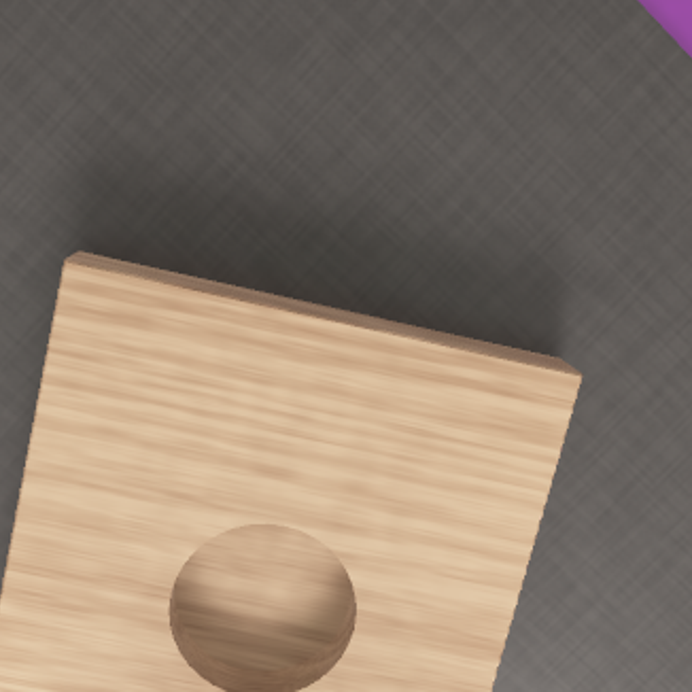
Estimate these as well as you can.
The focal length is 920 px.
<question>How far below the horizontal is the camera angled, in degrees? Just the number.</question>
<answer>77</answer>
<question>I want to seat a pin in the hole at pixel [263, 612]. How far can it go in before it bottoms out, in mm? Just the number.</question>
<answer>11</answer>
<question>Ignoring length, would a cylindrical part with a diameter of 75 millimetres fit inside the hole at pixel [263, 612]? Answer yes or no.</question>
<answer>no</answer>
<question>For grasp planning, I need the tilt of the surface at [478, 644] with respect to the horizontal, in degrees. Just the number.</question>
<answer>0</answer>
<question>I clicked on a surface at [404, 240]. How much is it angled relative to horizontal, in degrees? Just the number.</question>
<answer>0</answer>
